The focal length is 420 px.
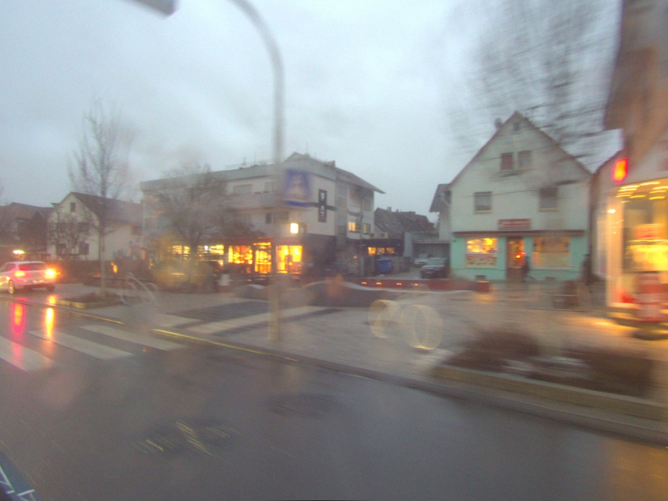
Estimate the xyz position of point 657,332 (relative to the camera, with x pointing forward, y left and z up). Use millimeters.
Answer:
(7477, -5678, -1397)

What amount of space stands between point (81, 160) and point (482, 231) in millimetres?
23854

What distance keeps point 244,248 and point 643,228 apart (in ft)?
53.1

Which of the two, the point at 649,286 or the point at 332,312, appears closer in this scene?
the point at 649,286

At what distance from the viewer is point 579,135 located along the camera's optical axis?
534cm

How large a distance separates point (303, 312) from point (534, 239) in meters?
21.3

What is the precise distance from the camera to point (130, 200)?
48.1ft

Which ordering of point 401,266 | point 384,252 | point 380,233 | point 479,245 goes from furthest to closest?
1. point 380,233
2. point 384,252
3. point 401,266
4. point 479,245

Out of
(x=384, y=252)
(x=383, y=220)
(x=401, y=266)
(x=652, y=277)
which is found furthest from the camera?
(x=383, y=220)

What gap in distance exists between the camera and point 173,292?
1754 centimetres

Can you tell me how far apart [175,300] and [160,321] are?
484 centimetres

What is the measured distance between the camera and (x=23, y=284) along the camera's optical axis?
18277 millimetres

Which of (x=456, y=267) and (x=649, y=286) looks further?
(x=456, y=267)

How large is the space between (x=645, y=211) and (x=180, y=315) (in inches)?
450

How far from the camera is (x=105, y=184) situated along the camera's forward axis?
14030mm

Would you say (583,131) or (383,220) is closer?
(583,131)

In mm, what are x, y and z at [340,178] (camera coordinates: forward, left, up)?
(8222, -130, 1377)

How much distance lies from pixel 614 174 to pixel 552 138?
24.6 meters

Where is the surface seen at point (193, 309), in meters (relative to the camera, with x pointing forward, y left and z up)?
(12.37, 4.21, -1.73)

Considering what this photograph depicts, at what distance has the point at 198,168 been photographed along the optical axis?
72.2 ft

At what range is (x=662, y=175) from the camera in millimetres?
7969

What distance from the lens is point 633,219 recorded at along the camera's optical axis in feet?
30.8

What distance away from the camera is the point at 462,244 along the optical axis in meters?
29.3
